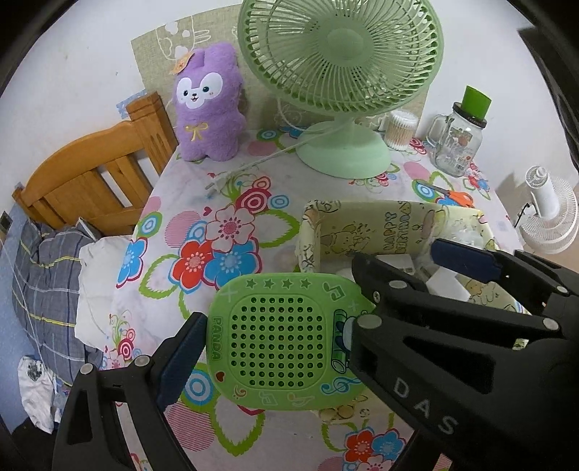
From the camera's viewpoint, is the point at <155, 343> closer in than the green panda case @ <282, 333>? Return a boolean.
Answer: false
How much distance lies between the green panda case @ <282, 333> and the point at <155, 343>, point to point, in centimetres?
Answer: 20.0 centimetres
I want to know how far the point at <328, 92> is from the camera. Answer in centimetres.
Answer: 19.0 centimetres
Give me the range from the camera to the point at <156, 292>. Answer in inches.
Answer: 9.6 inches
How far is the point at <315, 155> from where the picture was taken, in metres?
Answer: 0.343 metres
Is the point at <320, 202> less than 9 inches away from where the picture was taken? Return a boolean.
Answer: true
